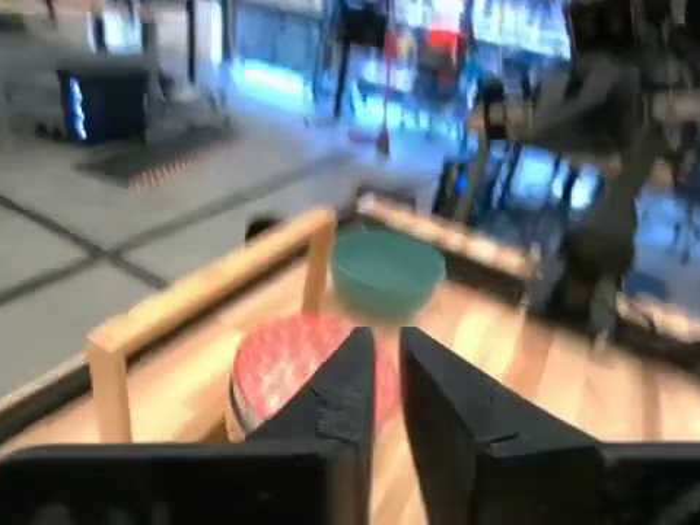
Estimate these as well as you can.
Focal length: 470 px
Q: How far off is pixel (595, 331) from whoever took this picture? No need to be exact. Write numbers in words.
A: sixty-five centimetres
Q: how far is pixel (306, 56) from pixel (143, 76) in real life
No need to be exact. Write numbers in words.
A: one hundred ninety-seven centimetres
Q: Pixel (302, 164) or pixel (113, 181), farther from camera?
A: pixel (302, 164)
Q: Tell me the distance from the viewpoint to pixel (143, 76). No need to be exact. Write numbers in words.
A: three hundred thirty-nine centimetres
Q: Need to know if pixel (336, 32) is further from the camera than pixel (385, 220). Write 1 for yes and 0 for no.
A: 1
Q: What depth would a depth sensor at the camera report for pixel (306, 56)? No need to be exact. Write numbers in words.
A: four hundred eighty-seven centimetres
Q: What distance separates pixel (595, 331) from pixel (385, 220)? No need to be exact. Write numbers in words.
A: thirty-nine centimetres
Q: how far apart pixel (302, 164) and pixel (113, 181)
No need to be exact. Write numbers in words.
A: one hundred forty centimetres
